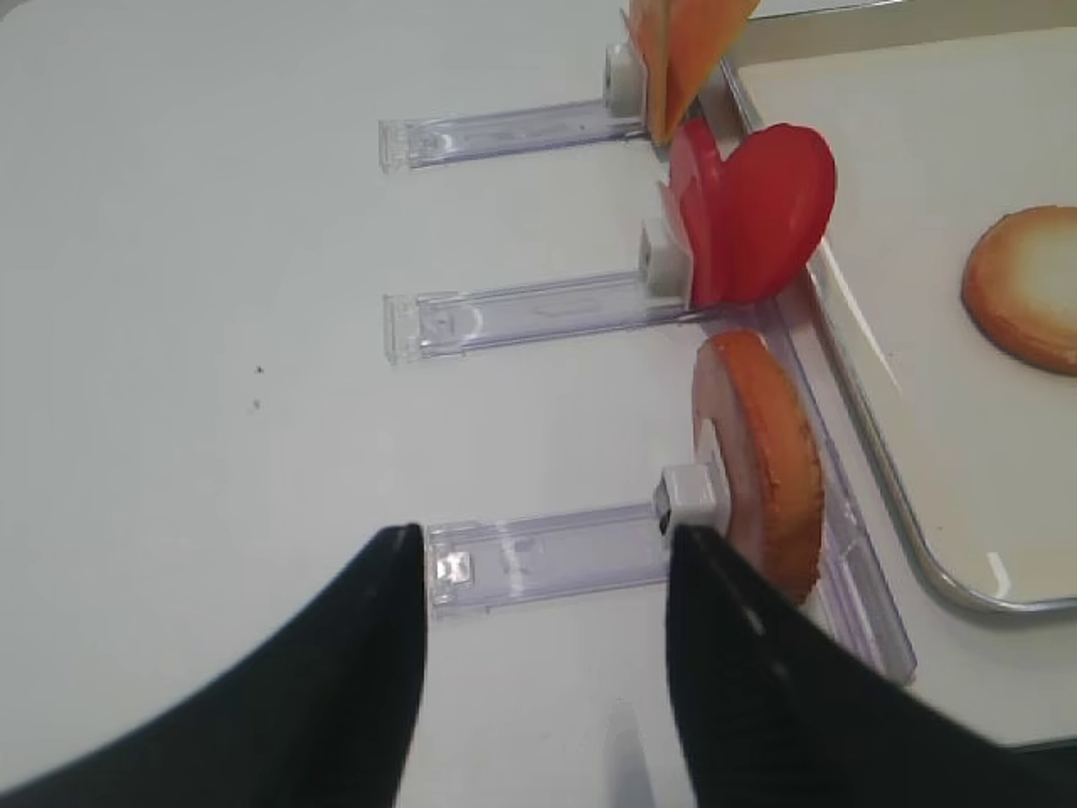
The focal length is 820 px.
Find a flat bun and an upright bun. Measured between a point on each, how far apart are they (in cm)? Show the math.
Flat bun: at (1029, 305), depth ≈ 35.6 cm
Upright bun: at (761, 460), depth ≈ 24.4 cm
Difference across the image ≈ 15.3 cm
Depth difference = 35.6 − 24.4 = 11.2 cm
Total distance = √(difference across the image² + depth difference²) = √(15.3² + 11.2²) = 19.0 cm
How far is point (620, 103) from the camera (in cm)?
48.2
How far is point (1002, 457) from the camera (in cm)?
33.7
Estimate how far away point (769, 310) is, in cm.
39.3
